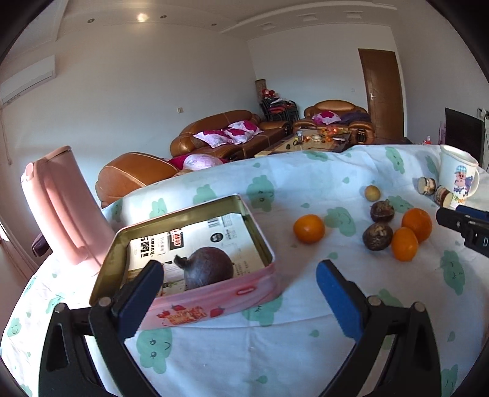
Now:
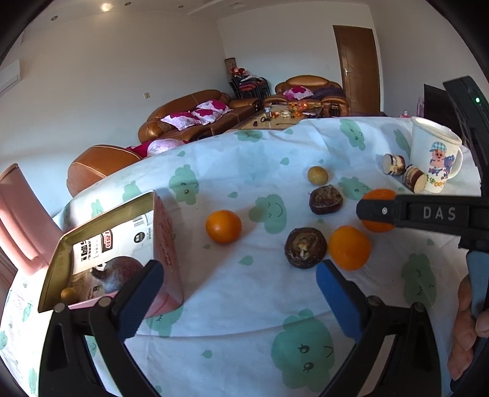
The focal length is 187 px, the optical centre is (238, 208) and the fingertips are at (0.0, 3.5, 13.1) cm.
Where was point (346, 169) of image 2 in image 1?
[391, 189]
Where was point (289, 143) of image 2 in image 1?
[350, 165]
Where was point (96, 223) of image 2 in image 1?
[165, 221]
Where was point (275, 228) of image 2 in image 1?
[348, 232]
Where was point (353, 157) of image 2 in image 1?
[395, 179]
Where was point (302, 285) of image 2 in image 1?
[378, 272]
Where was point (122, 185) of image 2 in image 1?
[194, 187]
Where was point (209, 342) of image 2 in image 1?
[315, 322]
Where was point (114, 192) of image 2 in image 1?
[183, 193]
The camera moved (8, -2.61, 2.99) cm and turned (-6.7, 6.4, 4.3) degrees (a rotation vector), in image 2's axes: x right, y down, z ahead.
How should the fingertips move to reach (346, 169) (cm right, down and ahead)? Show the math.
Same point in image 1: (391, 189)
Lens distortion: too large to triangulate
Depth by eye: about 25.4 cm
Right of the camera: about 16.9 cm
Down from the camera: about -6.1 cm
Offset = (right, down, depth) - fingertips = (16.9, -6.1, 25.4) - (0.0, 3.5, 13.1) = (16.9, -9.6, 12.3) cm
Would the fingertips close on that exact spot? no
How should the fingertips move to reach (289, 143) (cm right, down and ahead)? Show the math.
Same point in image 1: (350, 165)
Lens distortion: too large to triangulate
Depth by eye: about 25.3 cm
Right of the camera: about 7.4 cm
Down from the camera: about -9.5 cm
Offset = (right, down, depth) - fingertips = (7.4, -9.5, 25.3) - (0.0, 3.5, 13.1) = (7.4, -13.0, 12.2) cm
Would the fingertips close on that exact spot? no
